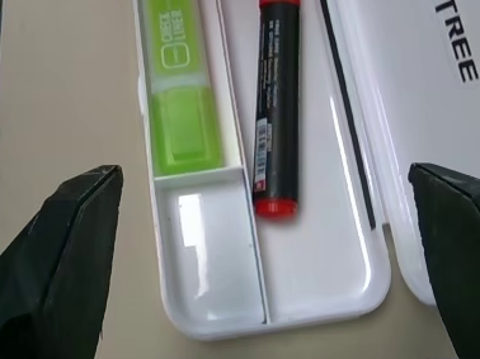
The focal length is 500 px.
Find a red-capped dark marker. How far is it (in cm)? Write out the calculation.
Location: (274, 160)
Endpoints: (257, 82), (297, 83)
Span in pixels = √((297 − 257)² + (83 − 82)²) = 40 px
Physical span ≈ 1.6 cm
Depth = focal length × physical span ÷ span in pixels = 500 × 1.6 ÷ 40 = 20.0 cm
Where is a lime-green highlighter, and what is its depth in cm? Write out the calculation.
Location: (187, 145)
Endpoints: (148, 63), (204, 56)
Span in pixels = √((204 − 148)² + (63 − 56)²) = 56 px
Physical span ≈ 2.5 cm
Depth = focal length × physical span ÷ span in pixels = 500 × 2.5 ÷ 56 = 22.3 cm
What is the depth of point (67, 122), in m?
0.222
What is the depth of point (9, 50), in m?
0.233
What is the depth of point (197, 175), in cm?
20.2
